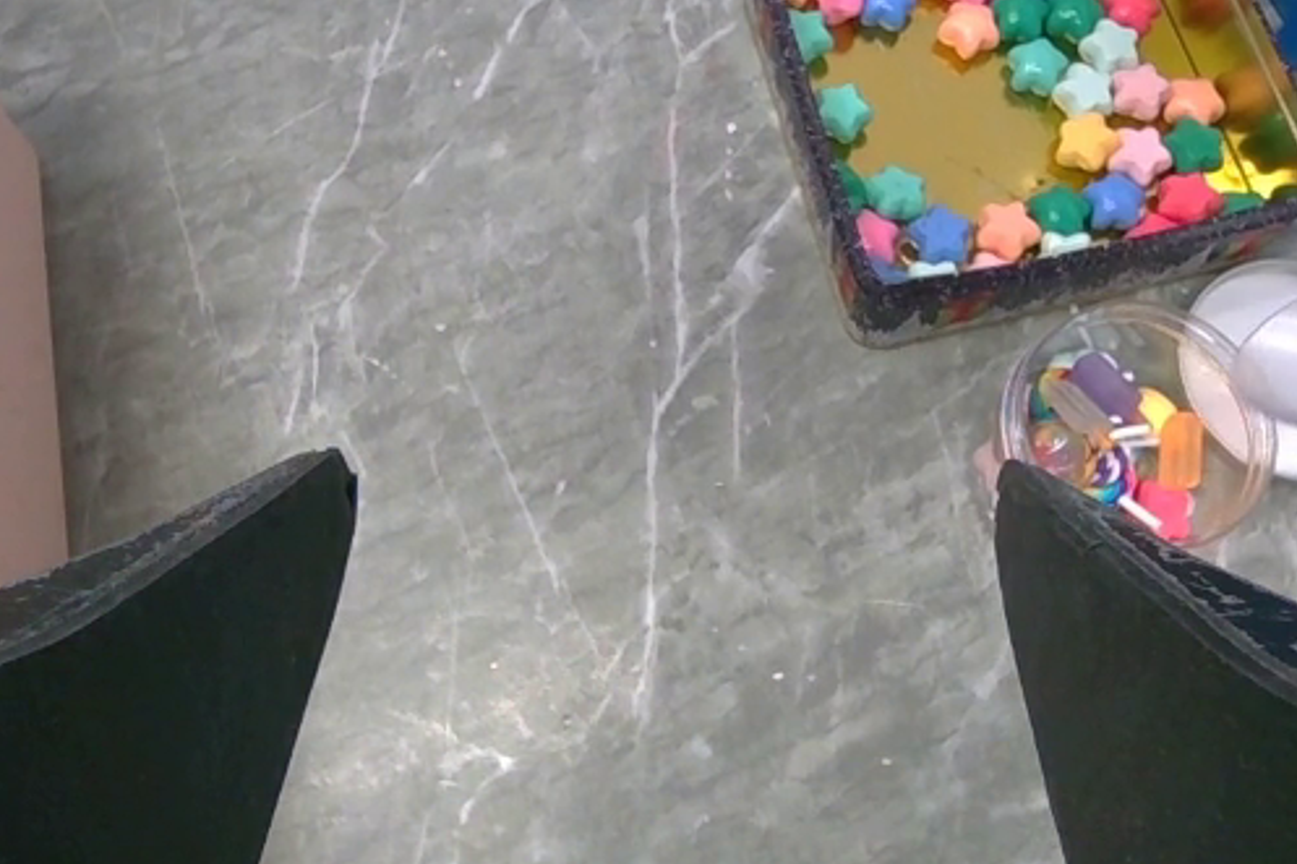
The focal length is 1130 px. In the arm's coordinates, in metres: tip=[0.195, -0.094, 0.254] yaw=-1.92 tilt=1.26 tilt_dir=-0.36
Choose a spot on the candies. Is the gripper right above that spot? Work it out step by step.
Candies: at (1055, 11)
Where the gripper would land: (667, 672)
Error right in the image: about 0.150 m
Error up in the image: about 0.255 m
Image right, in the arm's axes = (cos(yaw), sin(yaw)) = (cos(-1.92), sin(-1.92)) = (-0.342, -0.940)
Image up, in the arm's axes = (-sin(yaw), cos(yaw)) = (0.940, -0.342)
Move = error right * image right + error up * image up = 0.150 * (-0.342, -0.940) + 0.255 * (0.940, -0.342) = (0.188, -0.228) m
Target = tip + move = (0.195, -0.094) + (0.188, -0.228) = (0.383, -0.322) m
Length of the move = sqrt(0.188^2 + (-0.228)^2) = 0.296 m
Lined up (within 0.02 m)? 0.296 >= 0.02, so no
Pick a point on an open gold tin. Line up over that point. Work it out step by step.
Open gold tin: at (1248, 30)
Where the gripper would land: (667, 672)
Error right in the image: about 0.210 m
Error up in the image: about 0.225 m
Image right, in the arm's axes = (cos(yaw), sin(yaw)) = (cos(-1.92), sin(-1.92)) = (-0.342, -0.940)
Image up, in the arm's axes = (-sin(yaw), cos(yaw)) = (0.940, -0.342)
Move = error right * image right + error up * image up = 0.210 * (-0.342, -0.940) + 0.225 * (0.940, -0.342) = (0.140, -0.274) m
Target = tip + move = (0.195, -0.094) + (0.140, -0.274) = (0.335, -0.368) m
Length of the move = sqrt(0.140^2 + (-0.274)^2) = 0.308 m
Lined up before the move (within 0.02 m)? 0.308 >= 0.02, so no
